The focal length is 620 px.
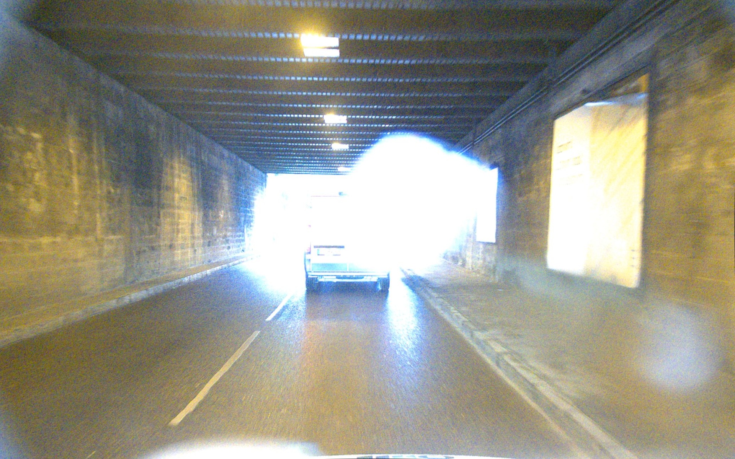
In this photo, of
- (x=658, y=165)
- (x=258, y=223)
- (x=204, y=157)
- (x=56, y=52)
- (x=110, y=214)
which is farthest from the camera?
(x=258, y=223)

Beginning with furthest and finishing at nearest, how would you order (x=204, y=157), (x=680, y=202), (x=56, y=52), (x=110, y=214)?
(x=204, y=157) > (x=110, y=214) > (x=56, y=52) > (x=680, y=202)

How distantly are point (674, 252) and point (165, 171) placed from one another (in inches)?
521

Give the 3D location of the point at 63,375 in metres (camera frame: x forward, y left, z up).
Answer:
(6.26, 3.14, -1.45)

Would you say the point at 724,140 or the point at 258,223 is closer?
the point at 724,140

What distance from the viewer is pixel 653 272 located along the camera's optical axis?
24.2 feet

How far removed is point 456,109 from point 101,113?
31.7ft

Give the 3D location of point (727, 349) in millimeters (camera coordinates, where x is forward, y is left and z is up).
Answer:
(5864, -3361, -1121)

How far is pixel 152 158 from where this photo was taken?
50.7ft

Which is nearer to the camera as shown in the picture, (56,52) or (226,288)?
(56,52)

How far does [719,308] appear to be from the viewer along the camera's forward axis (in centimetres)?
602

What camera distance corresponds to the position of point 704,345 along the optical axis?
20.5 ft

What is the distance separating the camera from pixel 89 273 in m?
11.7

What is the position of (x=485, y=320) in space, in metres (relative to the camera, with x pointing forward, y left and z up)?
(8.93, -1.63, -1.31)

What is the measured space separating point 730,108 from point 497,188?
950 centimetres

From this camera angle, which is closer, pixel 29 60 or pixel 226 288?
pixel 29 60

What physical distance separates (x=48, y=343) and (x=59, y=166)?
361 cm

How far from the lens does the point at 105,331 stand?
29.3 feet

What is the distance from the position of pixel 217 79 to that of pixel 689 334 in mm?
11807

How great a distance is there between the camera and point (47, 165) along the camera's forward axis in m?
10.1

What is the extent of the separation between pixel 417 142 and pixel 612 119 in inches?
609

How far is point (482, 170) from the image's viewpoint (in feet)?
56.1

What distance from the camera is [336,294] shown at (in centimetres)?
1344
